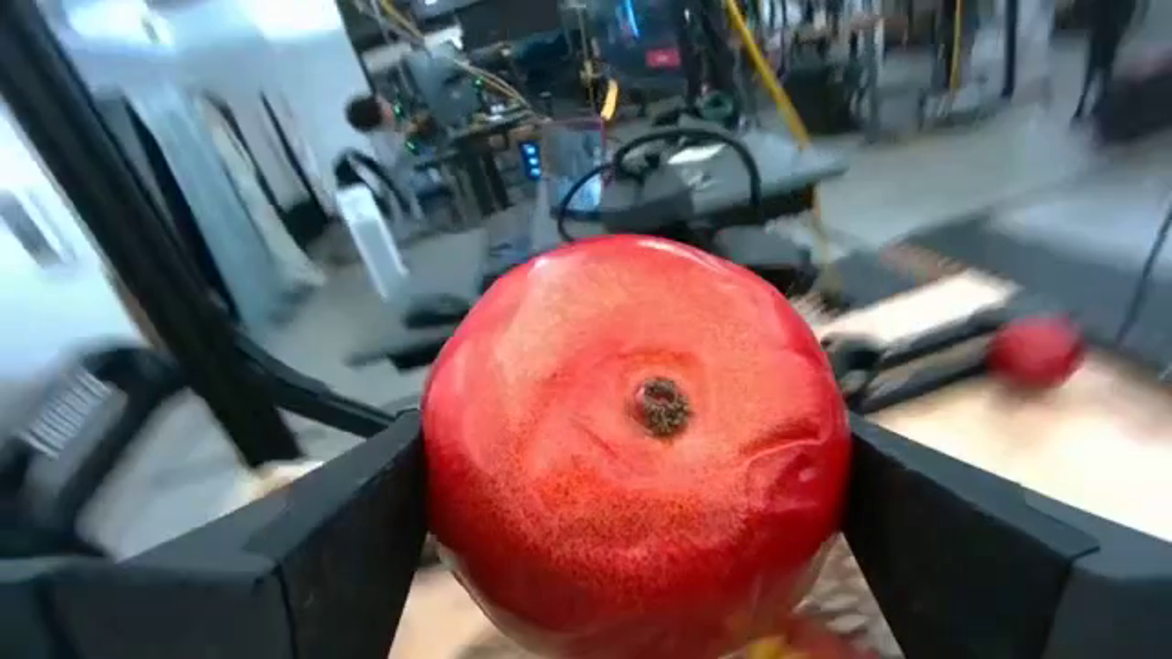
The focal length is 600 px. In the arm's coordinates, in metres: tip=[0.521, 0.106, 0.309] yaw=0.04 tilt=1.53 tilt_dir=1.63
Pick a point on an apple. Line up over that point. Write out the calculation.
Apple: pixel (638, 440)
Going straight down, the gripper lands at: (638, 434)
Offset right in the image ≈ 0.001 m
Offset up in the image ≈ -0.020 m
Image right, in the arm's axes = (cos(yaw), sin(yaw)) = (cos(0.04), sin(0.04)) = (0.999, 0.040)
Image up, in the arm's axes = (-sin(yaw), cos(yaw)) = (-0.040, 0.999)
Move = offset right × image right + offset up × image up = 0.001 × (0.999, 0.040) + (-0.020) × (-0.040, 0.999) = (0.002, -0.020) m
Target = tip + move = (0.521, 0.106) + (0.002, -0.020) = (0.523, 0.086) m
Distance to move = √(0.002² + (-0.020)²) = 0.02010 m
Lined up before moving (within 0.02 m)? 0.02010 ≥ 0.02, so no
